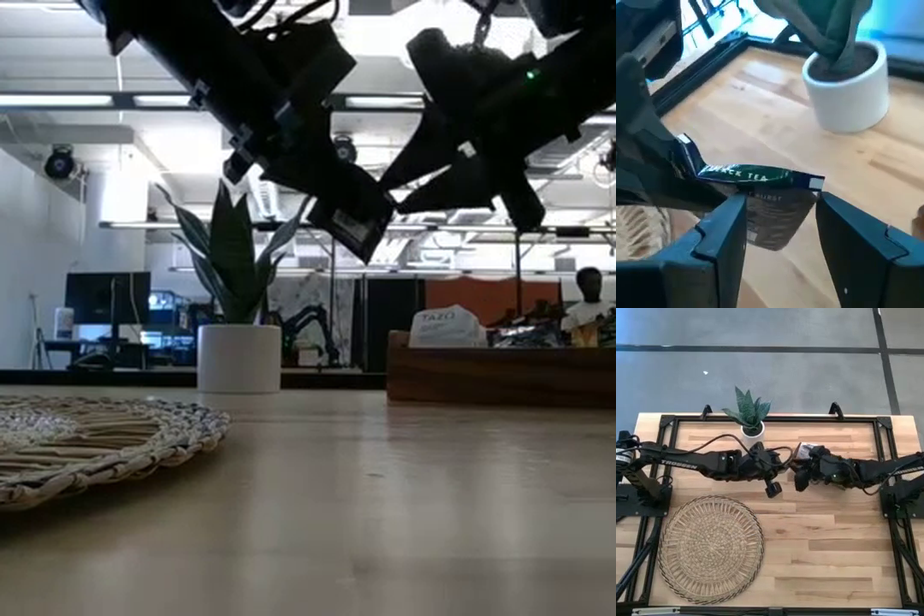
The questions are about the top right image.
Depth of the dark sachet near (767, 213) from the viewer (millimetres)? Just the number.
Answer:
120
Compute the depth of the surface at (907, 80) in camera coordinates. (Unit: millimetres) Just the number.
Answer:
374
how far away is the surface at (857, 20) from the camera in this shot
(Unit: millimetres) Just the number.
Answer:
268
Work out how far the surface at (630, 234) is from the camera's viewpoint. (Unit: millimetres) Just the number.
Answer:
362
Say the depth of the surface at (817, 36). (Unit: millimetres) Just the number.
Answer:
273
